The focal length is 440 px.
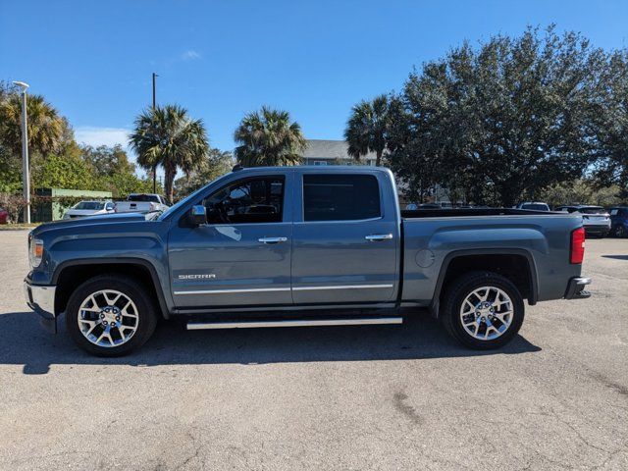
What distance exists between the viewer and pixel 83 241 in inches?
169

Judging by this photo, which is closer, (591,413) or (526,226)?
(591,413)

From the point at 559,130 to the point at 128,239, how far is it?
79.3 ft

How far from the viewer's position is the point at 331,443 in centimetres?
295

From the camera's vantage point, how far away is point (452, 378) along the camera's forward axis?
398cm

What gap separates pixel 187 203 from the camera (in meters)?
4.48

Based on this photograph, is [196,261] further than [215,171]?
No

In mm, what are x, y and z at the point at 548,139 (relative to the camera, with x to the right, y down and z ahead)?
(12519, -5118, 23281)

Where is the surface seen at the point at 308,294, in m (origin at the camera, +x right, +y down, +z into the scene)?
(-0.06, 0.61, 4.47)

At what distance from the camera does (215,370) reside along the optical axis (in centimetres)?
417

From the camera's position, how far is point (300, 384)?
3.87m

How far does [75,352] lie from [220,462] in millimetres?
2680

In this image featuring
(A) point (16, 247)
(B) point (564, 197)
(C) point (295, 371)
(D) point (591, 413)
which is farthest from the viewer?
(B) point (564, 197)

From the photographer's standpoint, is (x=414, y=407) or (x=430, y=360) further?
(x=430, y=360)

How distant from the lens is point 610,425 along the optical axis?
3156mm

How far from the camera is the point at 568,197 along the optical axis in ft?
174

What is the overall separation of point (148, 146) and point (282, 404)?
2645 cm

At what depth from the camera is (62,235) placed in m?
4.30

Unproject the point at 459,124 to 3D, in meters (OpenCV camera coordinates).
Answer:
(7.46, -5.70, 22.27)

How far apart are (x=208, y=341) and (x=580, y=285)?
4.10 metres

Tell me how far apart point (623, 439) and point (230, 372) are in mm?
3130

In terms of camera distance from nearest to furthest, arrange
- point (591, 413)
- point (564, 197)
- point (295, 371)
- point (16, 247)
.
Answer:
point (591, 413), point (295, 371), point (16, 247), point (564, 197)

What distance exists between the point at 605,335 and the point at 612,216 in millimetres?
20603
